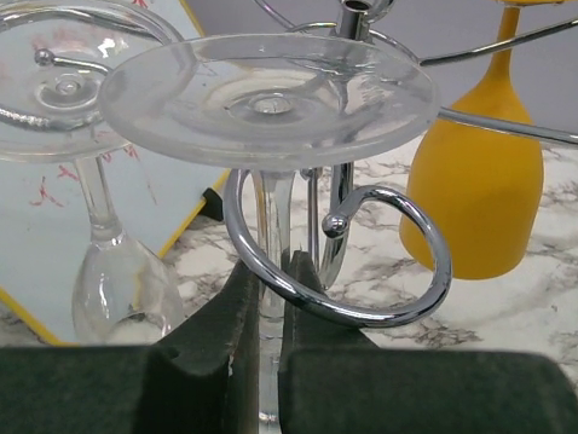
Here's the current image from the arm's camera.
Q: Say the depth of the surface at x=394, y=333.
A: 46.9 cm
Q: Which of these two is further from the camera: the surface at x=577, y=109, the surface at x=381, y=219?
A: The surface at x=577, y=109
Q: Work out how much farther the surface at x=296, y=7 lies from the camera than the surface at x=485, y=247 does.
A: 29.5 cm
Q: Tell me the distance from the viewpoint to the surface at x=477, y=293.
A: 51.1 cm
